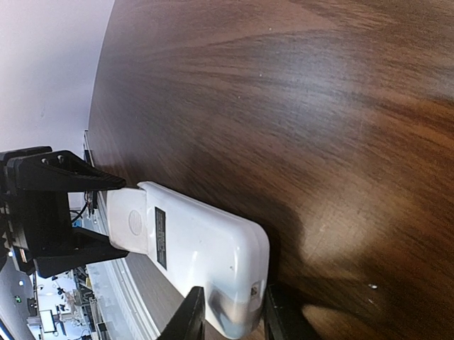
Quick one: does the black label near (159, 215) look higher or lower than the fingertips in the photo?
The black label near (159, 215) is higher in the photo.
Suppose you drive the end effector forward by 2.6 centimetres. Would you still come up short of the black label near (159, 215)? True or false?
true
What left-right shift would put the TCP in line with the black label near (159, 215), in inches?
1.7 inches left to line up with the black label near (159, 215).
